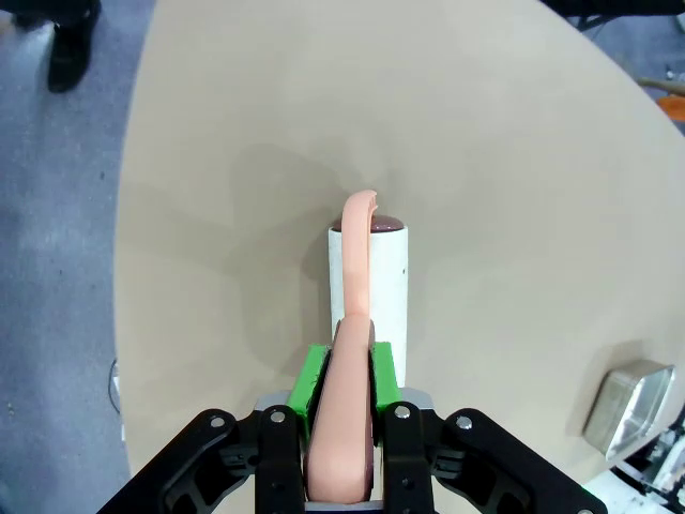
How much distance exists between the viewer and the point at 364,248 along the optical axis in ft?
0.579

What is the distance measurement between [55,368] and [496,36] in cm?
130.2

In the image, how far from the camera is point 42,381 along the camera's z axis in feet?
3.005

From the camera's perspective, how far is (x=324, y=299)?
0.800 ft

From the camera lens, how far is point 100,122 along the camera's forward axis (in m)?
0.859

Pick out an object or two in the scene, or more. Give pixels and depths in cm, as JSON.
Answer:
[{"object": "roll", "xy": [387, 278], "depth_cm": 19.5}]

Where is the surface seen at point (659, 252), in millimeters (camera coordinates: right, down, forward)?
(453, -15, 422)

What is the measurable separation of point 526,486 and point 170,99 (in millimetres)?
228

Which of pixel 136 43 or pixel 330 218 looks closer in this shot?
pixel 330 218

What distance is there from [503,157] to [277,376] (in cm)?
22.9

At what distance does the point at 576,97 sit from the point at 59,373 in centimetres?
135.1

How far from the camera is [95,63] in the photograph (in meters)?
0.811

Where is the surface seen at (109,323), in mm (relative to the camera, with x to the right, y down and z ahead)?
(-671, 176, 982)

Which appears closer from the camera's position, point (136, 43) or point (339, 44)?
point (339, 44)

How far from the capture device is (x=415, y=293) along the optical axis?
0.881 feet

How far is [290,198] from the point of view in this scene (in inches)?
8.78

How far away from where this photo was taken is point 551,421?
38.2 cm
